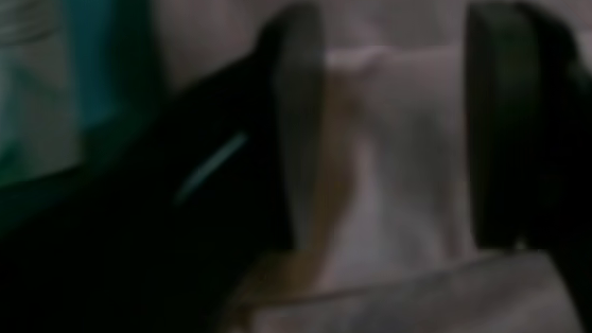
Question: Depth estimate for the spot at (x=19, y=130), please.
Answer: 6.8 inches

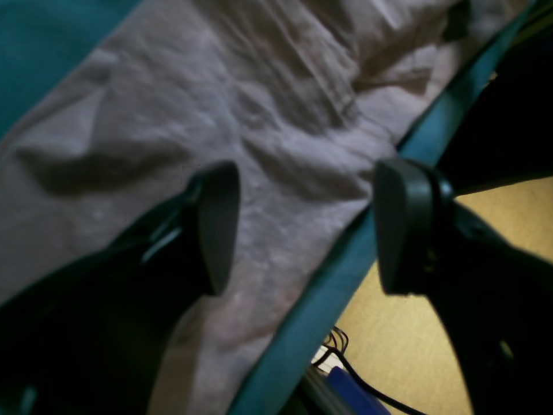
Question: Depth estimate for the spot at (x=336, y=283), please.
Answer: 7.3 inches

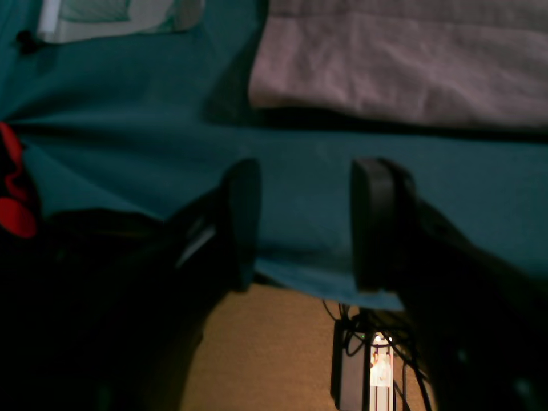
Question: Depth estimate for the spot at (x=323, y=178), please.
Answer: 6.7 inches

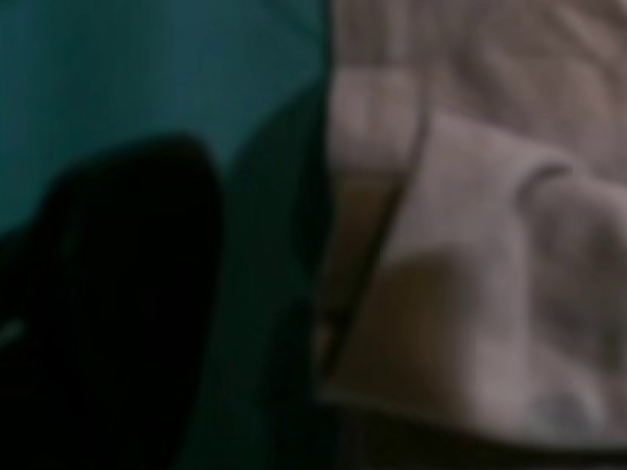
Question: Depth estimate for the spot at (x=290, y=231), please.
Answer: 7.1 inches

